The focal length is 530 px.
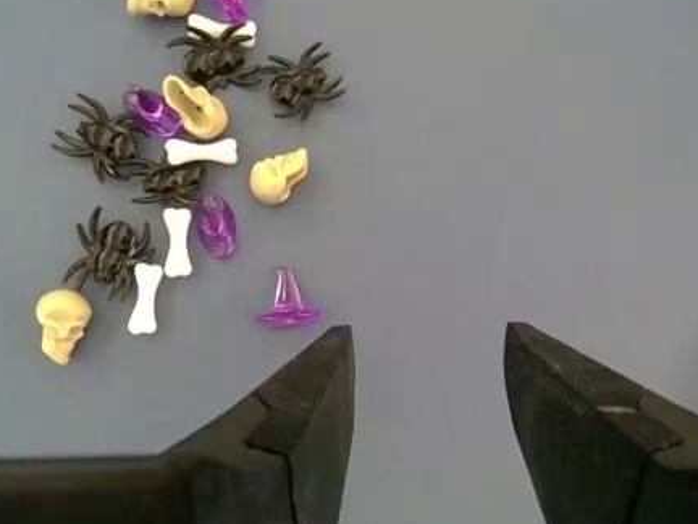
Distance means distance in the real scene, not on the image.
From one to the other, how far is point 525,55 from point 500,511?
181mm

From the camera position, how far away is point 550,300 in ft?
0.667

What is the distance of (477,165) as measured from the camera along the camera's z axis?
20.7 cm

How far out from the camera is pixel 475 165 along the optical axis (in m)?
0.207

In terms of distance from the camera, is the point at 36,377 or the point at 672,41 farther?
the point at 672,41

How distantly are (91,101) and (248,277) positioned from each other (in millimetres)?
85

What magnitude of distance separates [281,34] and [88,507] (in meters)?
0.201

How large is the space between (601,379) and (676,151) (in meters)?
0.183

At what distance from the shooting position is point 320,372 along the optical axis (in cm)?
8.1

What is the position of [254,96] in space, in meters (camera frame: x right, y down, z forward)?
(-0.036, -0.063, 0.203)

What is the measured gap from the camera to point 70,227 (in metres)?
0.193

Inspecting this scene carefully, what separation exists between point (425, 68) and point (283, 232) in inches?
3.41

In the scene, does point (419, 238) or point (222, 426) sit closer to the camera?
point (222, 426)

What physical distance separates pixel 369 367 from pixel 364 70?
0.379 ft

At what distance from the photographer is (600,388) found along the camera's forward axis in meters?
0.072

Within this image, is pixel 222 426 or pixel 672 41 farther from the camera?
pixel 672 41

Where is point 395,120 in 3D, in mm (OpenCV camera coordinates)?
(18, -55, 206)

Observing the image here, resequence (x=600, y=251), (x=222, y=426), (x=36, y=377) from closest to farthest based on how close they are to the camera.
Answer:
(x=222, y=426) → (x=36, y=377) → (x=600, y=251)

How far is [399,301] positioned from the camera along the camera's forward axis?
0.653 feet

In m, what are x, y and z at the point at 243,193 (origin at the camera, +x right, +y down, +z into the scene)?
(-0.039, -0.026, 0.199)

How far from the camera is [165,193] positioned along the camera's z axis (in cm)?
19.4

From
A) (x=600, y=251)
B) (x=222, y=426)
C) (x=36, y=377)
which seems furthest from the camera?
(x=600, y=251)

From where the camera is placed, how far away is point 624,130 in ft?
0.701
